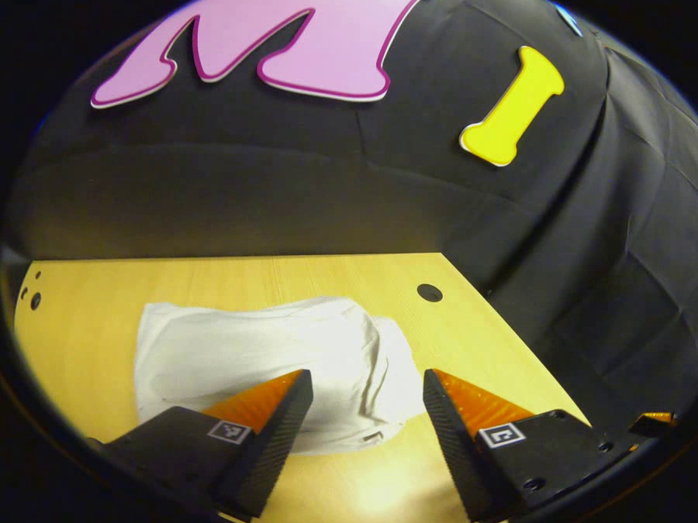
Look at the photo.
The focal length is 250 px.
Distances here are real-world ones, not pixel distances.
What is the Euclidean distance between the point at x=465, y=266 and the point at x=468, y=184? About 0.299 m
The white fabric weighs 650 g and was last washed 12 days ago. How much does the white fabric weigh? The white fabric weighs 650 g.
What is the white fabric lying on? Table
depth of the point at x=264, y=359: About 0.233 m
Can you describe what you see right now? I see a white piece of fabric lying on a light wooden table between my two gripper fingers, with pink and yellow letters on a black backdrop behind it.
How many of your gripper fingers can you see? Two
